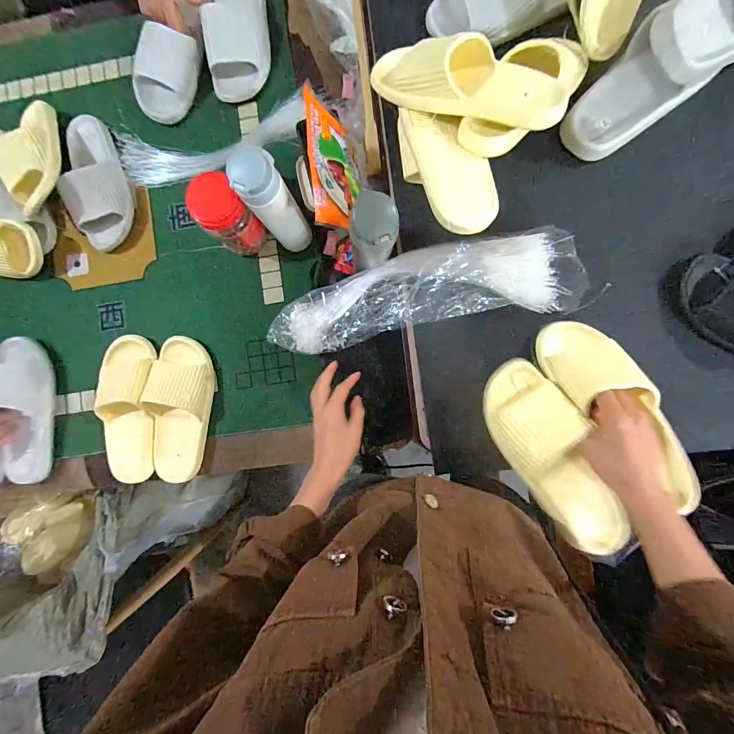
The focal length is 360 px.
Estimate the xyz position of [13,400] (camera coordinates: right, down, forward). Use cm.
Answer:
(-69.7, 6.7, 70.3)

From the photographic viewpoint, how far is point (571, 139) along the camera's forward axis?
52.6 centimetres

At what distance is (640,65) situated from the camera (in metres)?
0.51

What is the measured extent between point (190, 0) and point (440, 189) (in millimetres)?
657

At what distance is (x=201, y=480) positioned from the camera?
3.519 ft

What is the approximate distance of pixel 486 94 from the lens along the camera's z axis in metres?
0.47

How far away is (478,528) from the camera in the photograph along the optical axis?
36.7cm

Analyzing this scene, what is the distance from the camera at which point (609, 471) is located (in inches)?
15.96

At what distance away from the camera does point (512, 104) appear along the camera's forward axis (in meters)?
0.47

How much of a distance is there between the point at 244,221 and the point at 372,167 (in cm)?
24.2

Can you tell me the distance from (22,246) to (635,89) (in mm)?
1097

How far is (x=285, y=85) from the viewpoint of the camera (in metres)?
0.72

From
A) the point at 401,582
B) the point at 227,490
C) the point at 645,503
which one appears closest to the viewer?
the point at 401,582

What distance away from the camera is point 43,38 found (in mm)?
866

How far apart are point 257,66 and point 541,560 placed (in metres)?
0.93

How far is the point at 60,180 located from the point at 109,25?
1.830 ft

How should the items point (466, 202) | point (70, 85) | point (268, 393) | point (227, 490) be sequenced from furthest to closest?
point (227, 490)
point (70, 85)
point (268, 393)
point (466, 202)

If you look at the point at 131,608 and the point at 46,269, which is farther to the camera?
the point at 131,608

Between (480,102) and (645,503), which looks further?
(480,102)

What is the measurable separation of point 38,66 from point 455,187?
115.4 centimetres

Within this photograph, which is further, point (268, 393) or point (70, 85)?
point (70, 85)

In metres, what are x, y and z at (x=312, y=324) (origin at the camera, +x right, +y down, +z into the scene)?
(-0.085, -0.067, 0.559)

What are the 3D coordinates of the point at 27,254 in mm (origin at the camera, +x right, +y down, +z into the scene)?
(-677, -224, 712)
